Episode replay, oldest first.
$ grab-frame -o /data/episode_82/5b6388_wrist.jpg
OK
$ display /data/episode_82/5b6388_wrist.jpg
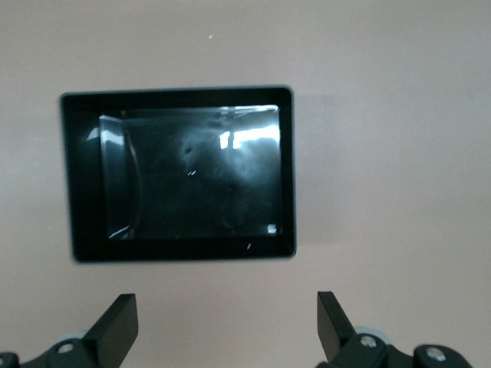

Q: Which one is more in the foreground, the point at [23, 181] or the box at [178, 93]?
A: the box at [178, 93]
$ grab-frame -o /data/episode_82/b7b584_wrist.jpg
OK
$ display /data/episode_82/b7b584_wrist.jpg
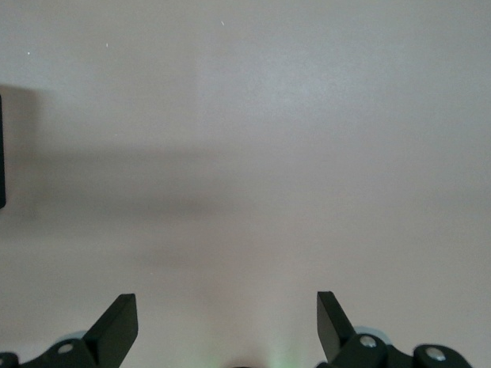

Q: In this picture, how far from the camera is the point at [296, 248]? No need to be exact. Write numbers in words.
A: sixty-three centimetres
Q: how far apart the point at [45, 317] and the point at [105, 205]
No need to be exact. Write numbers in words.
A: thirty centimetres
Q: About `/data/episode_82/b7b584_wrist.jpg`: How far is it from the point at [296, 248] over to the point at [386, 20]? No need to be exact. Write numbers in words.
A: forty-six centimetres
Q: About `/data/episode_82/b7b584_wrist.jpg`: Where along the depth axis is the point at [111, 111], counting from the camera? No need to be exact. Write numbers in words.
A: fifty-seven centimetres
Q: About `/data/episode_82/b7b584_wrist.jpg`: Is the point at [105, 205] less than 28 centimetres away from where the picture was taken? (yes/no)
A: no
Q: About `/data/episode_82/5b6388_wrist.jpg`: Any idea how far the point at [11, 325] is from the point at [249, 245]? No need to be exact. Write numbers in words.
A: forty-six centimetres
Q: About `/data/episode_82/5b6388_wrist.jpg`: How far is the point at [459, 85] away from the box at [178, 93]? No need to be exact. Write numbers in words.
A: forty-six centimetres
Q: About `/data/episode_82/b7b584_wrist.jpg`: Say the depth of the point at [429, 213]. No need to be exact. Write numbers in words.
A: sixty-two centimetres
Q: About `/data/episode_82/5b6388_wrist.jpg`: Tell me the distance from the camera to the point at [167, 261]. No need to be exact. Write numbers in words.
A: forty-six centimetres
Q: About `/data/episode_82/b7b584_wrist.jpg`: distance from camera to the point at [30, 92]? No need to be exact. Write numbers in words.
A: fifty-six centimetres
